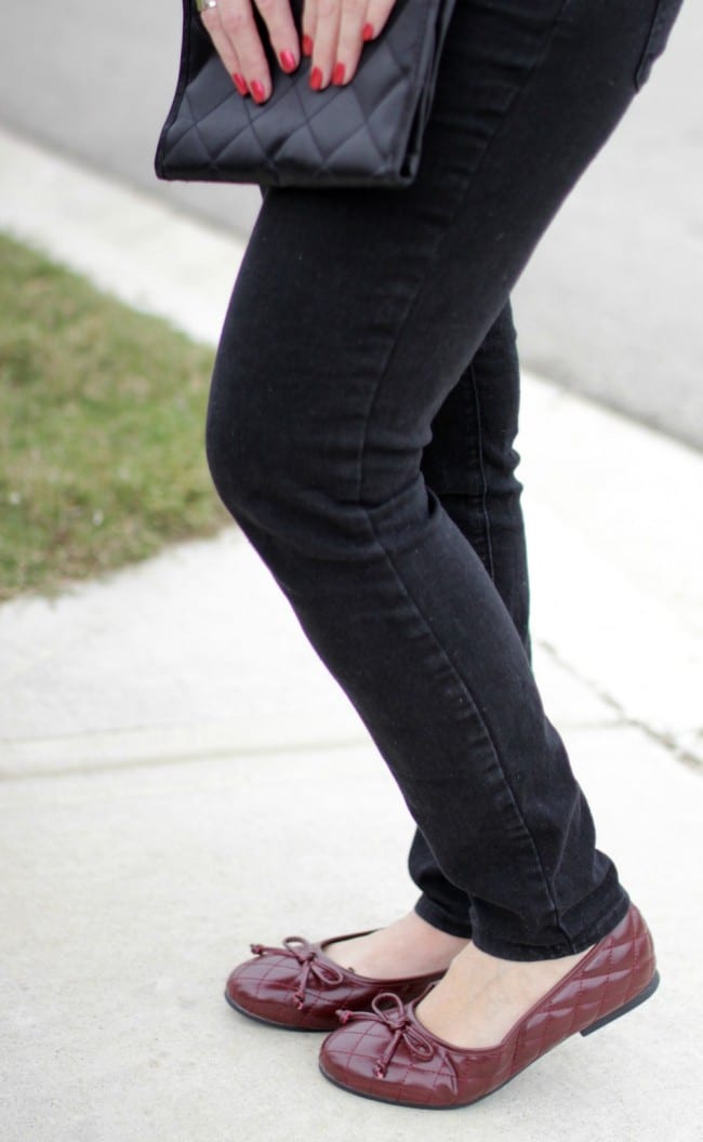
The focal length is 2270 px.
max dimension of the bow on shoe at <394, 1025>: 0.07m
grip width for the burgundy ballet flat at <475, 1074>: 0.08m
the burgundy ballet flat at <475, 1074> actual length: 0.23m
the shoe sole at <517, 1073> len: 0.23m
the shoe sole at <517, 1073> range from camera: 1.53m
